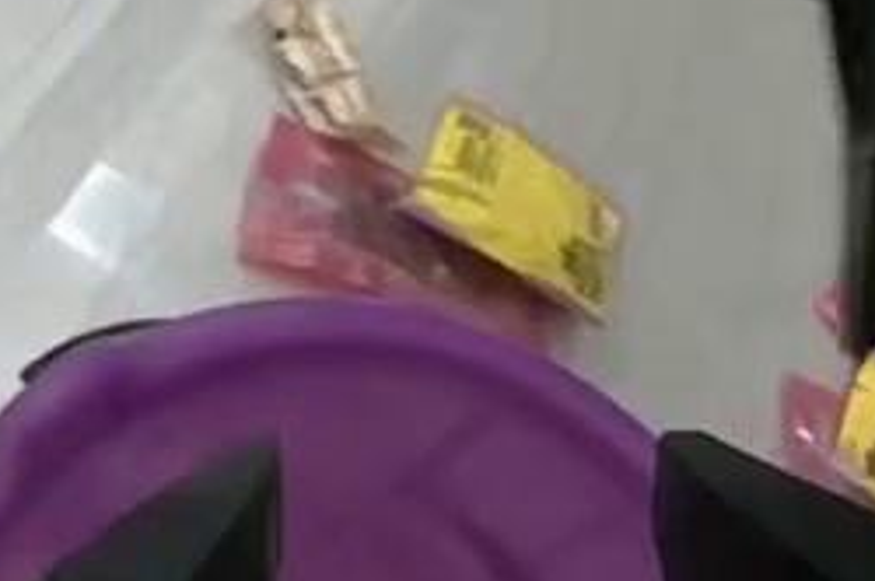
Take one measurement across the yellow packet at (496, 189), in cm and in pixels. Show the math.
Real size ≈ 8.1 cm
Edges: (430, 149), (615, 262)
Apparent size = sqrt((615 - 430)^2 + (262 - 149)^2) = 217 px
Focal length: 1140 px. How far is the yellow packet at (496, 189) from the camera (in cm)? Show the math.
Distance = focal length * real size / apparent size = 1140 * 8.1 / 217 = 42.6 cm
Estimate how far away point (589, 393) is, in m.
0.210
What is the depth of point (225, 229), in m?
0.353
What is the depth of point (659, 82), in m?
0.483
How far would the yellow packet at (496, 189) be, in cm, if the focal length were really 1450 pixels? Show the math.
Distance = focal length * real size / apparent size = 1450 * 8.1 / 217 = 54.1 cm
